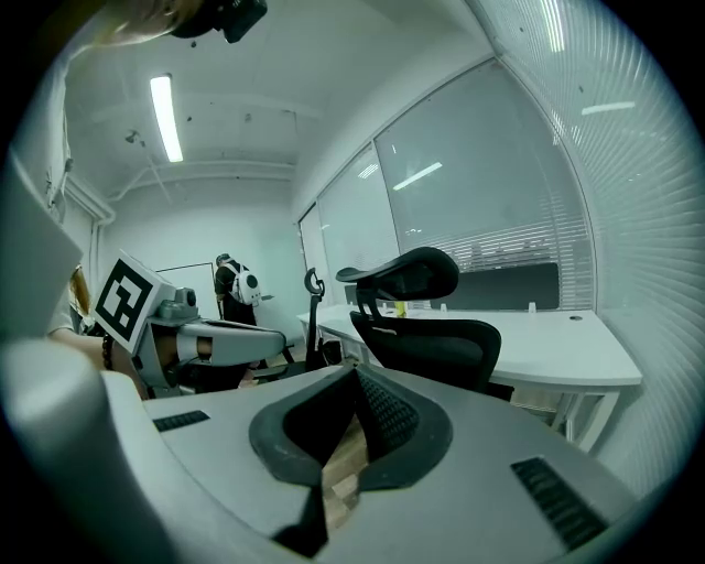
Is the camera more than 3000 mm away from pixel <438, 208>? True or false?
False
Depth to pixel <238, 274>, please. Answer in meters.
1.768 m
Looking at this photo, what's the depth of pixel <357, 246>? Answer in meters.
1.790 m
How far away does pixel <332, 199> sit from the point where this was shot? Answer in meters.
2.043 m
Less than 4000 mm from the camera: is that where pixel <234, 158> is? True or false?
True
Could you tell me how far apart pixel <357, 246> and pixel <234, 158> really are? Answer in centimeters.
288.5 cm
